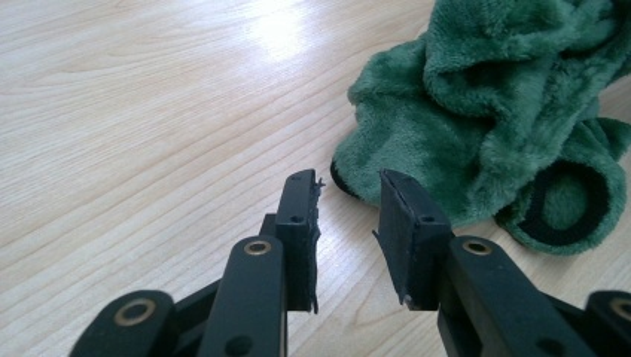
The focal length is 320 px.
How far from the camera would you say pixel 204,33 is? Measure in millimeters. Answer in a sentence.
From the viewpoint of this photo, pixel 204,33 is 241 mm away.
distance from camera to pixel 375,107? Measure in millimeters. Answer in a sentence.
In this image, the depth of pixel 375,107 is roughly 156 mm.
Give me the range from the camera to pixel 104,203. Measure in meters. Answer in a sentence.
Along the camera's viewing axis, pixel 104,203 is 0.17 m out.
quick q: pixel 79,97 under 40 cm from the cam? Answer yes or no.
Yes.
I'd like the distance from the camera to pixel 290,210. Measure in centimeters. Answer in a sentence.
The distance from the camera to pixel 290,210 is 8 cm.
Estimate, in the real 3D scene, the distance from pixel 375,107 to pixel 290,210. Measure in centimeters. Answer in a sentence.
Pixel 290,210 lies at a distance from pixel 375,107 of about 9 cm.
